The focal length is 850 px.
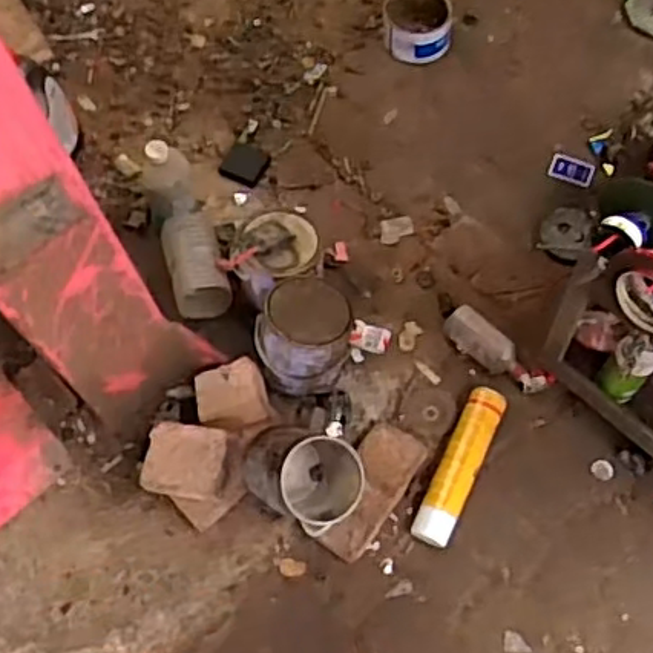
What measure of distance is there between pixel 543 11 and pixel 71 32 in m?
1.069

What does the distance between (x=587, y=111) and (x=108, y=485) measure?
1187mm

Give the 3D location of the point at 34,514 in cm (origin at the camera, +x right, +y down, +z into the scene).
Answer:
(-50.1, 32.3, 151.1)

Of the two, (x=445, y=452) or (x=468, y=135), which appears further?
(x=468, y=135)

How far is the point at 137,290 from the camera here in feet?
4.179

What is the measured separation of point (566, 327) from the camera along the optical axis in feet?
4.211

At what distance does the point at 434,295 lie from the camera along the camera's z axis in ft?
5.357

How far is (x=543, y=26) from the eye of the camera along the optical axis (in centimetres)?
183.9

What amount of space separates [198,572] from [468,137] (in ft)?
3.349

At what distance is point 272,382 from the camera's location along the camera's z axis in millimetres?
1538

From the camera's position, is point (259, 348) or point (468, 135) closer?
point (259, 348)

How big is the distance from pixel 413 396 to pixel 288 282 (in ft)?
1.018

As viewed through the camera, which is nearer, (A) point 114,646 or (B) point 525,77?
(A) point 114,646

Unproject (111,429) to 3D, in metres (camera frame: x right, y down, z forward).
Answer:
(-0.374, 0.180, 1.518)

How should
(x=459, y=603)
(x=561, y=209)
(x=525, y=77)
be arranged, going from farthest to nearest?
(x=525, y=77) > (x=561, y=209) > (x=459, y=603)

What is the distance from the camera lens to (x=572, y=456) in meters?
1.466

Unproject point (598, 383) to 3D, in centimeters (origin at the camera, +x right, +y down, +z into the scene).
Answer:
(45.2, 9.6, 138.9)

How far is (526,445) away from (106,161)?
3.353 ft

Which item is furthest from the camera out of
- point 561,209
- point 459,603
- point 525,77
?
point 525,77

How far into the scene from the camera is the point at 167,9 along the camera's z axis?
6.514 feet

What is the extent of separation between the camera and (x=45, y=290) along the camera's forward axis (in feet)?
3.757

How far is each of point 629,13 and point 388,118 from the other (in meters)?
0.583

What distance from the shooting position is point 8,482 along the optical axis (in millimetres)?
1530
